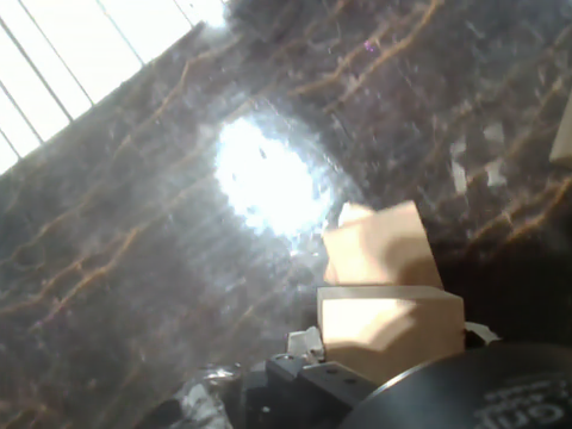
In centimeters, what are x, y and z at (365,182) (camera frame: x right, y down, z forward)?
(5.4, -2.2, 37.0)

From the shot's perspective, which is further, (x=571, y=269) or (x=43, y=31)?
(x=43, y=31)

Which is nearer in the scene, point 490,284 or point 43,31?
point 490,284

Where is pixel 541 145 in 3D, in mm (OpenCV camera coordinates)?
(171, -46, 362)

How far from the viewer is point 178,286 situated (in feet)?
1.24

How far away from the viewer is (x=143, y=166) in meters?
0.38

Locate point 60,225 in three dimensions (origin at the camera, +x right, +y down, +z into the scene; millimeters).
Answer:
(-160, 8, 384)

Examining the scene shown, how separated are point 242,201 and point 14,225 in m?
0.16

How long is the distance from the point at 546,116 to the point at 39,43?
355 mm

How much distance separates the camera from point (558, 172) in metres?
0.36

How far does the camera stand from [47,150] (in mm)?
386

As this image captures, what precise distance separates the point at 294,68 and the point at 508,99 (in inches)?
5.73

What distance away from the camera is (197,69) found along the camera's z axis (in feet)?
1.24

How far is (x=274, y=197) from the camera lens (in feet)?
1.23

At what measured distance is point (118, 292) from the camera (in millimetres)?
381

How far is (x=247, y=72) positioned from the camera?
0.38m

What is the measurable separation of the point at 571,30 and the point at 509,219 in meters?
0.13

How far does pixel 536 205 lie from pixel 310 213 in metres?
0.15

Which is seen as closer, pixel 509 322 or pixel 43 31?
pixel 509 322

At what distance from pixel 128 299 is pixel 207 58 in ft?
0.58

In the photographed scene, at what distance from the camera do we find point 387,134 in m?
0.37
